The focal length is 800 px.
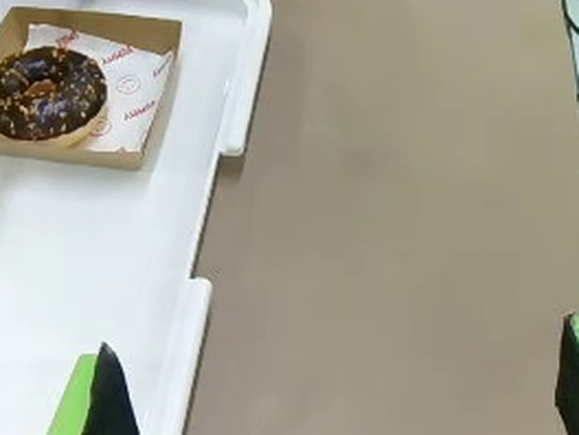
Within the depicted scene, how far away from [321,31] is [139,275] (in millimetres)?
259

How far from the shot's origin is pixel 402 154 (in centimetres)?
56.1

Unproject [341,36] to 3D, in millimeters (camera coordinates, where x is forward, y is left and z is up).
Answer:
(627, -42, 145)

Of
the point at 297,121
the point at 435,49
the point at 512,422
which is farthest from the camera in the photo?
the point at 435,49

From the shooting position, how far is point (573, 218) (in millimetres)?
536

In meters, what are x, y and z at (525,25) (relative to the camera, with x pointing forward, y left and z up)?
(0.644, -0.202, 0.160)

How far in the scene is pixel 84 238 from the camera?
50.8cm

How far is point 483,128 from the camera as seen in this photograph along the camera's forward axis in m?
0.578

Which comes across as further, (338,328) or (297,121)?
(297,121)

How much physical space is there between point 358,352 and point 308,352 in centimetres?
3.0

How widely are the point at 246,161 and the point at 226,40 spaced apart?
4.38 inches

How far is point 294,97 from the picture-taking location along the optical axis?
23.10 inches

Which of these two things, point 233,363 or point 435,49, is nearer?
point 233,363

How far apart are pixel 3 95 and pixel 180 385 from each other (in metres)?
0.246

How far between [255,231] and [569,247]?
21.4 cm

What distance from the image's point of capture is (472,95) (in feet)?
1.955

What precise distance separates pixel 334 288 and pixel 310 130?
129mm

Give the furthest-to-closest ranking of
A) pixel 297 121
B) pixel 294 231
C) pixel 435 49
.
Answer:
pixel 435 49
pixel 297 121
pixel 294 231

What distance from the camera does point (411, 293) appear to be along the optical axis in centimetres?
50.1

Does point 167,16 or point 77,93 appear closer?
point 77,93

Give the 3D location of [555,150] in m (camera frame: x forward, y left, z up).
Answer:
(0.568, -0.198, 0.047)

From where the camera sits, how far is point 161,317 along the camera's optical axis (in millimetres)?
477

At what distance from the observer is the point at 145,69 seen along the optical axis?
0.584m
